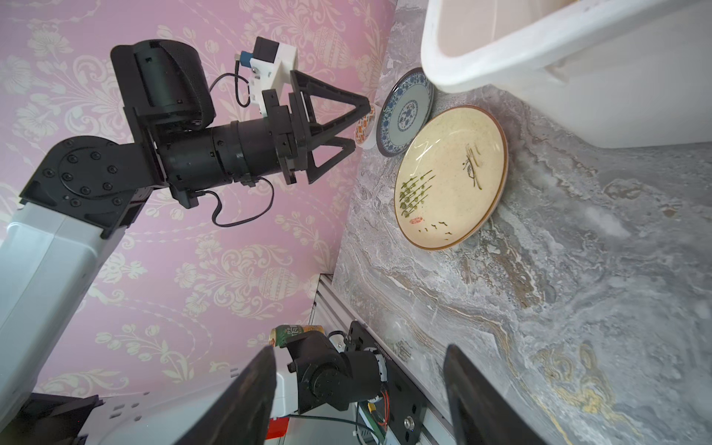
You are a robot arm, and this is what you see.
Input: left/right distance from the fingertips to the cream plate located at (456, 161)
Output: 137 mm right
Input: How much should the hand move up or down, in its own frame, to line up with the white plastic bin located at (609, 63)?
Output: 94 mm up
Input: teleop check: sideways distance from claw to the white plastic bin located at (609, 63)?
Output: 108 mm right
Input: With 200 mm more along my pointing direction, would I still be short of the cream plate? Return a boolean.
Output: true
